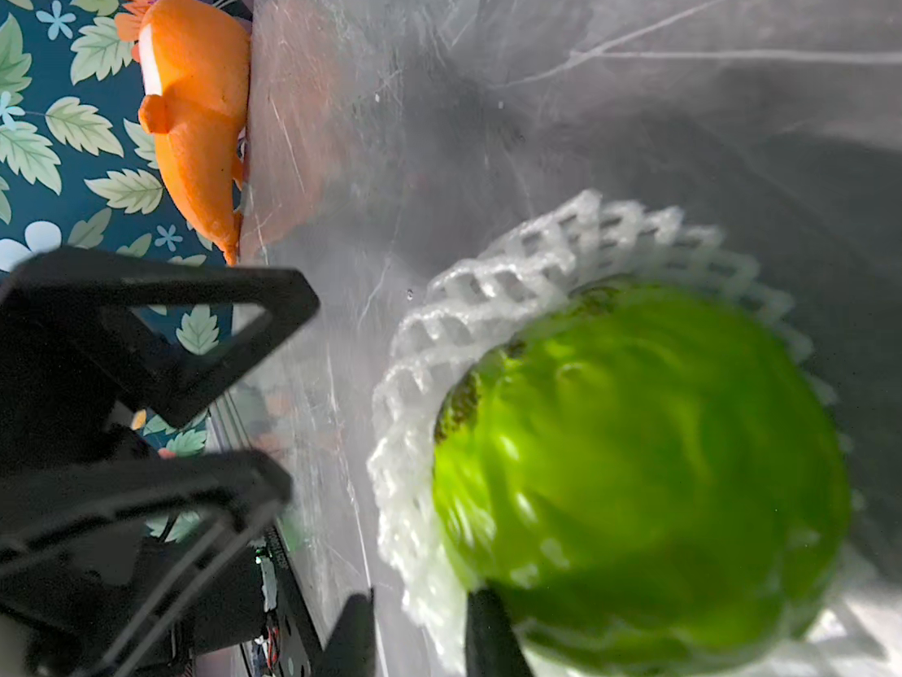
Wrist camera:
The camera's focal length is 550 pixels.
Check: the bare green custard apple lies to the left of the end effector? nope
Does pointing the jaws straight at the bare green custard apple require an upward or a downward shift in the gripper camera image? up
